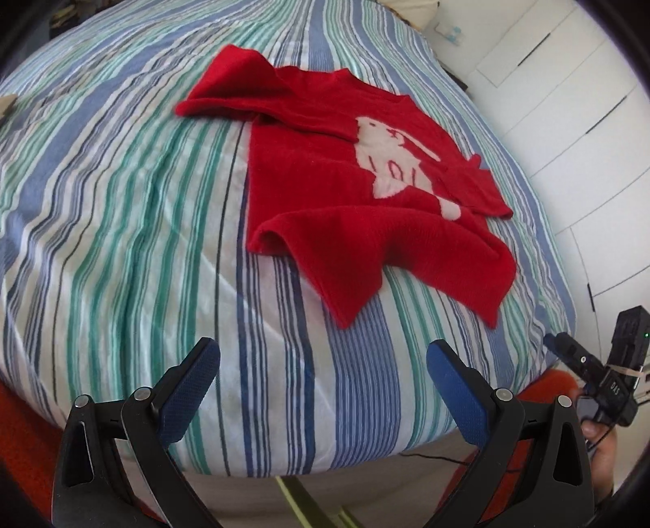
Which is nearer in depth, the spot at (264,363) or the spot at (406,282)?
The spot at (264,363).
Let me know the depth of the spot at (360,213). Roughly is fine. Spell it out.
One hundred ninety-three millimetres.
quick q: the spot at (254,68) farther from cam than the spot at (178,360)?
Yes.
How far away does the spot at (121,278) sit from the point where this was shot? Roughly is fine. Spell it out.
One hundred sixteen millimetres.
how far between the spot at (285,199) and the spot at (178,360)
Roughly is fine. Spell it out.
One hundred thirty-seven millimetres.
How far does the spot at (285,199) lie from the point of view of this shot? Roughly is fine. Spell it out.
One hundred eighty-seven millimetres.
